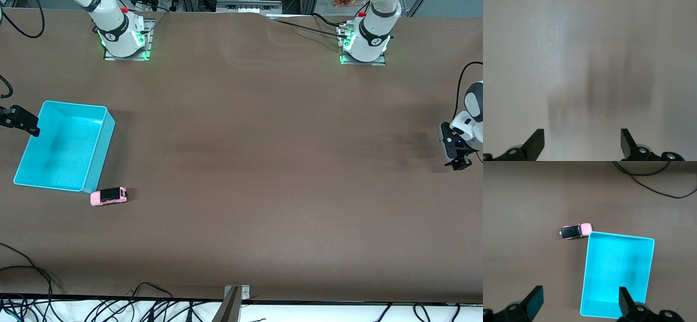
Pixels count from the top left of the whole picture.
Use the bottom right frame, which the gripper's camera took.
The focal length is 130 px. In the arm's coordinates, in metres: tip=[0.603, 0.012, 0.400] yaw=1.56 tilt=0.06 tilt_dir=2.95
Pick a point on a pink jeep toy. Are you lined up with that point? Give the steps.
Pink jeep toy: at (576, 231)
Spot straight below the gripper: (586, 250)
Offset right in the image: about -0.038 m
Offset up in the image: about 0.083 m
Image right, in the arm's axes = (cos(yaw), sin(yaw)) = (cos(1.56), sin(1.56)) = (0.011, 1.000)
Image up, in the arm's axes = (-sin(yaw), cos(yaw)) = (-1.000, 0.011)
Move = offset right * image right + offset up * image up = -0.038 * (0.011, 1.000) + 0.083 * (-1.000, 0.011) = (-0.083, -0.037) m
New position = tip + move = (0.603, 0.012) + (-0.083, -0.037) = (0.520, -0.025) m
Distance to move = sqrt((-0.083)^2 + (-0.037)^2) = 0.091 m
Lined up (within 0.02 m)? 0.091 >= 0.02, so no
